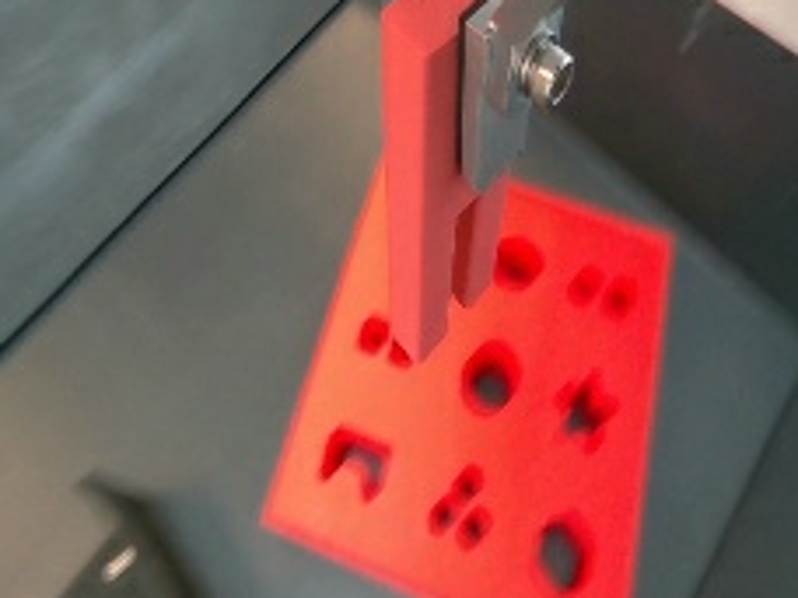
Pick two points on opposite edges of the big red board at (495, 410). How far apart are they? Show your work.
Real span ≈ 23.1 cm
Opposite edges: (316, 351), (645, 460)
Span in pixels = √((645 - 316)² + (460 - 351)²) = 347 px
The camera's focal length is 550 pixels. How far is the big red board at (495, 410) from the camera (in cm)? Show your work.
Distance from the camera = focal length · real span / span in pixels = 550 · 23.1 / 347 = 36.6 cm
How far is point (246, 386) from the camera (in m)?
0.438
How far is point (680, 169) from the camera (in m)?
0.441
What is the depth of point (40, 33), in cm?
45.3
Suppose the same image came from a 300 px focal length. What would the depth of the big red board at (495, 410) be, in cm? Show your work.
Distance from the camera = focal length · real span / span in pixels = 300 · 23.1 / 347 = 20.0 cm
